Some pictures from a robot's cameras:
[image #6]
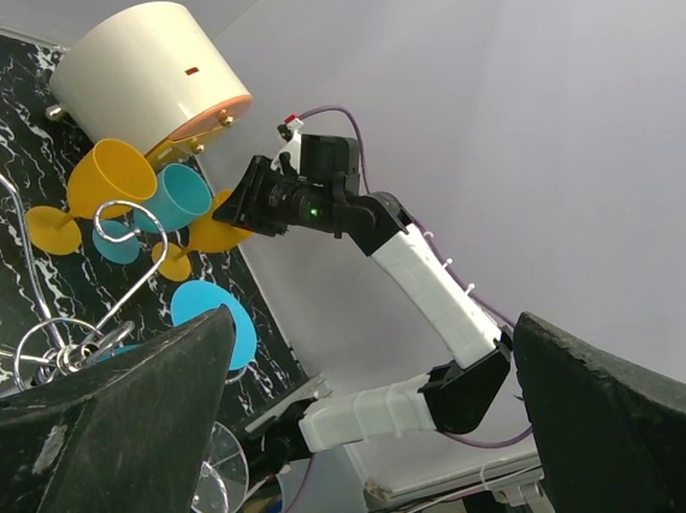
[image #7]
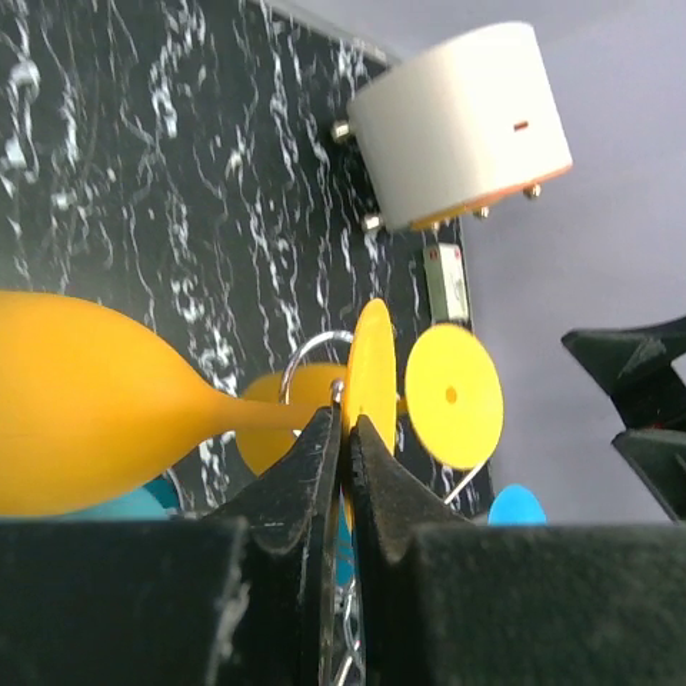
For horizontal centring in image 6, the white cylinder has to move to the right.
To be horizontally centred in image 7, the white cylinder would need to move left.
